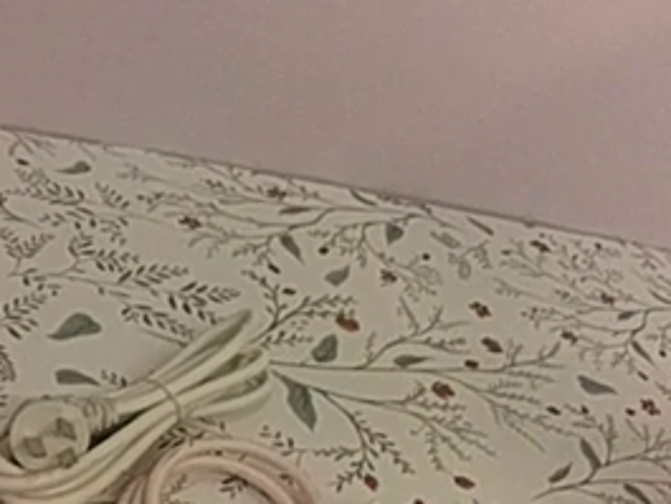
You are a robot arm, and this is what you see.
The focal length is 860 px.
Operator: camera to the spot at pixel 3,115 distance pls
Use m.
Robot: 0.594 m
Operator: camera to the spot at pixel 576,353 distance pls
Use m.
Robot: 0.611 m
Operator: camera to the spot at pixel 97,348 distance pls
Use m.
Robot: 0.449 m
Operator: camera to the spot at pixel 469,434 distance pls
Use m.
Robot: 0.496 m
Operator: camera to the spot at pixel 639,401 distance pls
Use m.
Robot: 0.584 m
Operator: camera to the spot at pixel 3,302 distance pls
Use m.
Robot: 0.450 m
